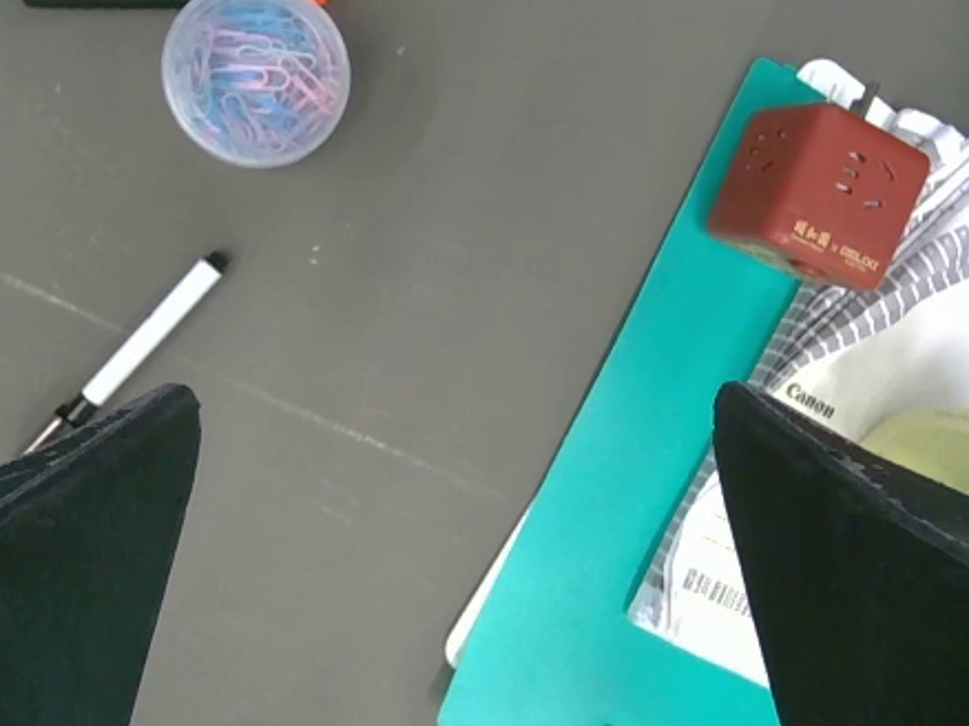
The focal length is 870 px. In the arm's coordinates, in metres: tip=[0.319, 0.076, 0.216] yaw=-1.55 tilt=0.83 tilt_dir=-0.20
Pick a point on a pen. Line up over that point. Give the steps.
Pen: pixel (133, 353)
Going straight down, the gripper lands at: (343, 295)
Gap right in the picture ≈ -0.077 m
Gap up in the picture ≈ -0.019 m
Picture right, in the arm's axes = (cos(yaw), sin(yaw)) = (cos(-1.55), sin(-1.55)) = (0.021, -1.000)
Picture up, in the arm's axes = (-sin(yaw), cos(yaw)) = (1.000, 0.021)
Move = gap right × picture right + gap up × picture up = -0.077 × (0.021, -1.000) + (-0.019) × (1.000, 0.021) = (-0.021, 0.077) m
Target = tip + move = (0.319, 0.076) + (-0.021, 0.077) = (0.298, 0.153) m
Distance to move = √((-0.021)² + 0.077²) = 0.080 m
Lined up before moving (within 0.02 m)? 0.080 ≥ 0.02, so no
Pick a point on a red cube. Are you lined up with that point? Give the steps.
Red cube: pixel (819, 198)
Going straight down, the gripper lands at: (343, 295)
Gap right in the picture ≈ 0.169 m
Gap up in the picture ≈ 0.039 m
Picture right, in the arm's axes = (cos(yaw), sin(yaw)) = (cos(-1.55), sin(-1.55)) = (0.021, -1.000)
Picture up, in the arm's axes = (-sin(yaw), cos(yaw)) = (1.000, 0.021)
Move = gap right × picture right + gap up × picture up = 0.169 × (0.021, -1.000) + 0.039 × (1.000, 0.021) = (0.043, -0.168) m
Target = tip + move = (0.319, 0.076) + (0.043, -0.168) = (0.362, -0.092) m
Distance to move = √(0.043² + (-0.168)²) = 0.173 m
Lined up (within 0.02 m)? 0.173 ≥ 0.02, so no
